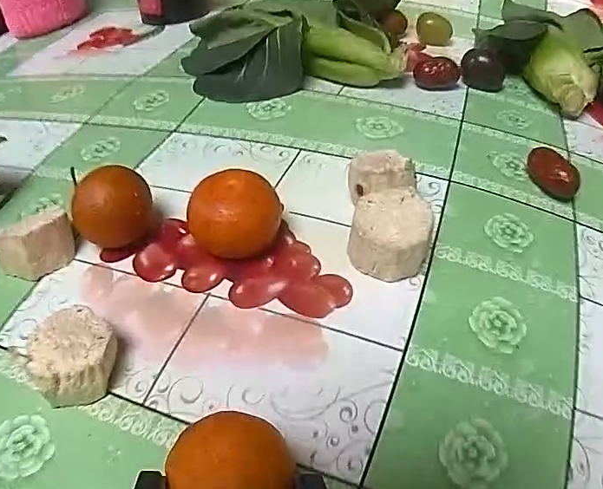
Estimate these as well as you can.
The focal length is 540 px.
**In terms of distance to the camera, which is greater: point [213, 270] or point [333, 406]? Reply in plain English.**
I'd go with point [213, 270].

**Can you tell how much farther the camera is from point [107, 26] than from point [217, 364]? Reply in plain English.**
26.0 cm more distance.

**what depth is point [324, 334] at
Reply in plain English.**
Its depth is about 16.6 cm.

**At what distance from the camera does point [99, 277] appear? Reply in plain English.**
About 18.7 cm.

